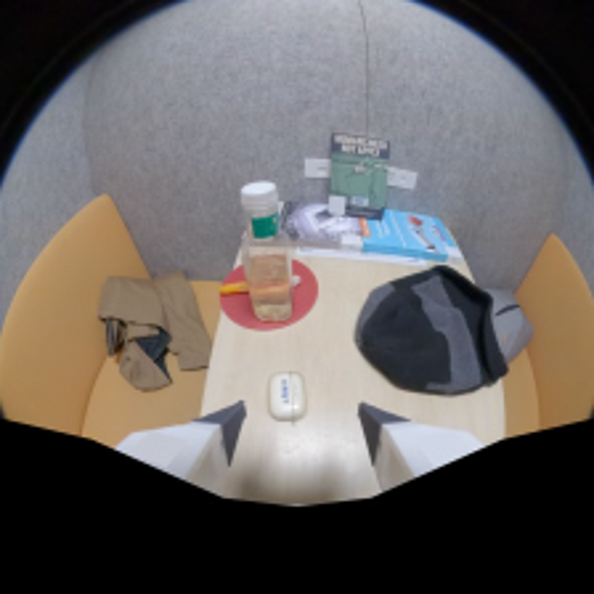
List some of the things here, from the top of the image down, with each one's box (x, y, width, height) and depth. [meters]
1. green book: [331, 133, 59, 87]; 0.459 m
2. gray magazine: [281, 202, 80, 47]; 0.512 m
3. blue book: [363, 209, 93, 54]; 0.487 m
4. clear plastic bottle: [241, 233, 51, 88]; 0.273 m
5. red round placemat: [220, 260, 98, 71]; 0.379 m
6. black and gray cap: [355, 265, 151, 130]; 0.302 m
7. brown jacket: [98, 273, 114, 117]; 0.587 m
8. orange marker: [220, 276, 80, 18]; 0.389 m
9. white earbud case: [268, 371, 37, 51]; 0.254 m

